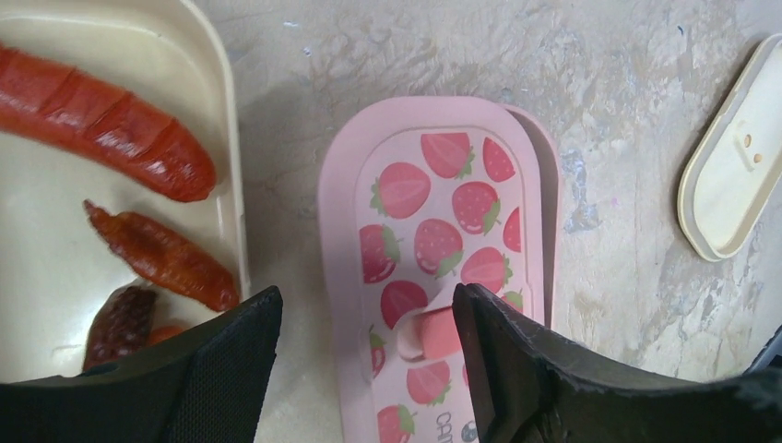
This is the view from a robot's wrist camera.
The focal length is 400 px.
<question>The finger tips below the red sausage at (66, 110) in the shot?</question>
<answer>yes</answer>
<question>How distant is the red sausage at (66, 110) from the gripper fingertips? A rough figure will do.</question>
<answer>12 centimetres</answer>
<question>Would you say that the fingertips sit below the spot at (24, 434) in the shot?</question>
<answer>no</answer>
